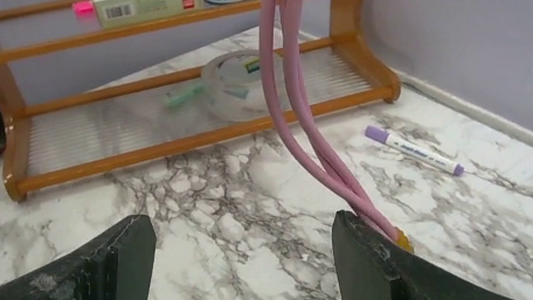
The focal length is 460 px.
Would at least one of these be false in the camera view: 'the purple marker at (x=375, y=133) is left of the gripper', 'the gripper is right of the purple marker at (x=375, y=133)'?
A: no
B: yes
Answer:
B: yes
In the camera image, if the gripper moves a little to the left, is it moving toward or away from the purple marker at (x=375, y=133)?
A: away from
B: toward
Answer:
A: away from
